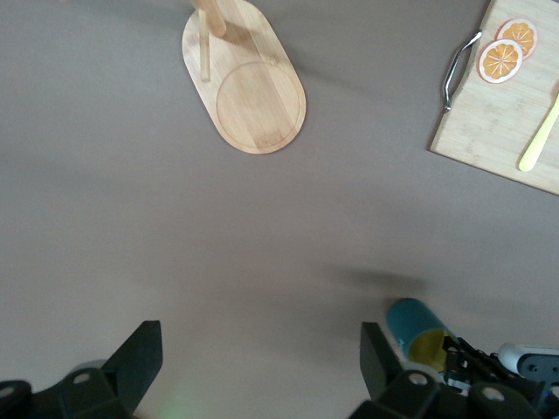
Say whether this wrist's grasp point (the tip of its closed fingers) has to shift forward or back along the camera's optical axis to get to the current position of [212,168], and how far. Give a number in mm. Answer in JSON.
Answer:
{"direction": "forward", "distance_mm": 351}

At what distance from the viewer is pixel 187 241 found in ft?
1.775

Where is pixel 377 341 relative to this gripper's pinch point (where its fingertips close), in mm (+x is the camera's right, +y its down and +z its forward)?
(47, -13, -35)

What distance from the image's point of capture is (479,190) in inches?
21.34

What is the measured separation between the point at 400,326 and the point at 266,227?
10.38 inches

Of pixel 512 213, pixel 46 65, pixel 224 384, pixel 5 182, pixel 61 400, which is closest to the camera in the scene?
pixel 61 400

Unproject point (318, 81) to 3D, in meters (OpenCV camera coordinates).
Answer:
(0.052, -0.191, 0.491)

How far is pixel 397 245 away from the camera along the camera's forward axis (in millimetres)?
559

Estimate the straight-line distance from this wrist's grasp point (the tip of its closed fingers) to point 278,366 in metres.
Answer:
0.489

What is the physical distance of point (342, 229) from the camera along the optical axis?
0.548m

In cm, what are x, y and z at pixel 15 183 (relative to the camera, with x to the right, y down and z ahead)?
(-40.4, -4.5, 50.8)

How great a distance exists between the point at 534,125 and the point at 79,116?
26.53 inches

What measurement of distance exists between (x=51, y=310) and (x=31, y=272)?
0.072 meters

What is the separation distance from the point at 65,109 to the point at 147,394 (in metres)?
0.500

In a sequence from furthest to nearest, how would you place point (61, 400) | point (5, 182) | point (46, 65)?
point (5, 182), point (46, 65), point (61, 400)

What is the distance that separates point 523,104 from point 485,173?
110mm

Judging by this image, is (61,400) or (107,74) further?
(107,74)

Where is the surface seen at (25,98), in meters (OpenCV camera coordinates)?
(-0.366, -0.164, 0.479)

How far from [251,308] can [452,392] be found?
492mm

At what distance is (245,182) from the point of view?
0.522 m

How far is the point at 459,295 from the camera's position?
587 mm

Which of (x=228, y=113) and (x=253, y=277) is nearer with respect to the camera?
(x=228, y=113)

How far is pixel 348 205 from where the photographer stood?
538 mm

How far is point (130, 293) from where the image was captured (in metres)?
0.559

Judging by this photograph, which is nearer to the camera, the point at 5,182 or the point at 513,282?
the point at 5,182

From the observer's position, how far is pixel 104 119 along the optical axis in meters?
0.491

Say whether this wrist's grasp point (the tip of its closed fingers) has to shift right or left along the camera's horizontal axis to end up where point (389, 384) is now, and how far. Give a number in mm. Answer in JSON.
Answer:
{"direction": "right", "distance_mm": 44}
